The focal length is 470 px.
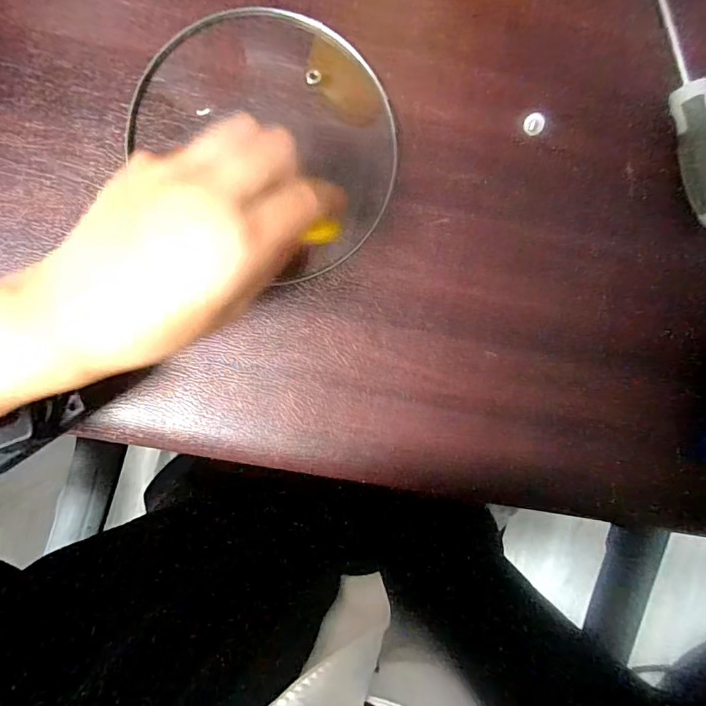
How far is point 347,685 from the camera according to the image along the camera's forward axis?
166mm

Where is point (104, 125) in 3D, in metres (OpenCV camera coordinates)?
(-0.148, -0.136, 0.281)

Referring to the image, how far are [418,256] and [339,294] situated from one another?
0.056 metres

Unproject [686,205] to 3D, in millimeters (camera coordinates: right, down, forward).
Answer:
(214, -94, 308)

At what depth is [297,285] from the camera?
0.965 feet

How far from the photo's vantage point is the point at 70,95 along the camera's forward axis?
0.917 ft

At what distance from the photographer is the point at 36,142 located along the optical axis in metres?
0.278

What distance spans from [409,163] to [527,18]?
11.6 cm

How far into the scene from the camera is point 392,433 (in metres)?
0.306

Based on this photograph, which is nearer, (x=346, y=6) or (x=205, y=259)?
(x=205, y=259)

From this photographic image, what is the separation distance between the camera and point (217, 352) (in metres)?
0.293

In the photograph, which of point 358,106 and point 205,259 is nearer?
point 205,259

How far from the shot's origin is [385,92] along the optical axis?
0.963 feet

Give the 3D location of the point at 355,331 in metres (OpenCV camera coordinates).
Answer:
(0.002, -0.014, 0.300)

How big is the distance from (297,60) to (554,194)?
183mm

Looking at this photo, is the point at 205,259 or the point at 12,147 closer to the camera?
the point at 205,259

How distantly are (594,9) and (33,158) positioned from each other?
0.354 m

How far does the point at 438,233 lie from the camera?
0.301 m

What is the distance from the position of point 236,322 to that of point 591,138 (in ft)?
0.839

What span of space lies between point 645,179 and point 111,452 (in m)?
0.458

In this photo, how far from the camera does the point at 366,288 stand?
0.983 feet
